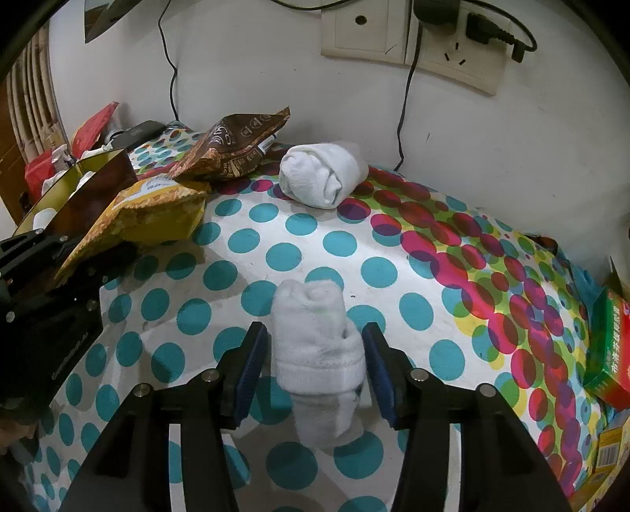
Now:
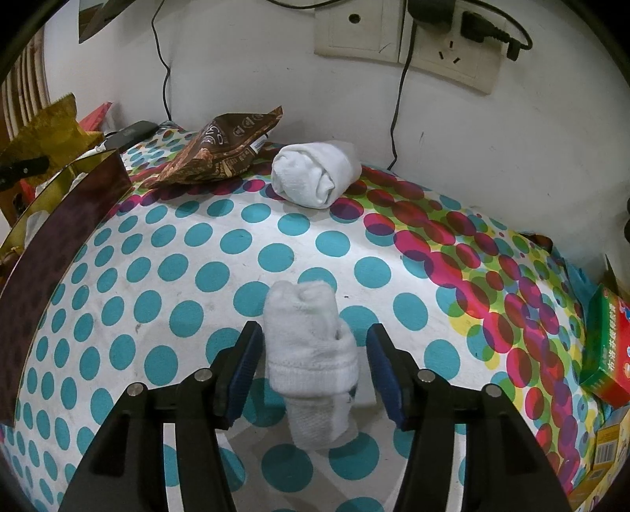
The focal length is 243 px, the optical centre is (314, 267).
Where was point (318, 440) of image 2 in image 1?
[323, 438]
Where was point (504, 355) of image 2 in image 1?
[509, 356]
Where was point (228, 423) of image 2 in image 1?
[235, 422]
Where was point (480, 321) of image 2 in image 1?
[486, 322]
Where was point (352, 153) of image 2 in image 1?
[359, 154]
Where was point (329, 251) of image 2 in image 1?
[336, 251]
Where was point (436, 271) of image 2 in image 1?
[442, 272]
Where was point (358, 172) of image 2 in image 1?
[365, 173]
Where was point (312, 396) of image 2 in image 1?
[318, 394]
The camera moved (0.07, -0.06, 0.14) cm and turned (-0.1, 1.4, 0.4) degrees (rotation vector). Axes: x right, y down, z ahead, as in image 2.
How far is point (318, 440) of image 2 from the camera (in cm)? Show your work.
In image 1: (323, 438)
Lens distortion: too large to triangulate
Depth by eye ~ 7.7 cm
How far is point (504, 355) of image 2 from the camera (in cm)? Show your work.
In image 1: (509, 356)
Lens distortion: too large to triangulate
Depth by eye ~ 11.4 cm
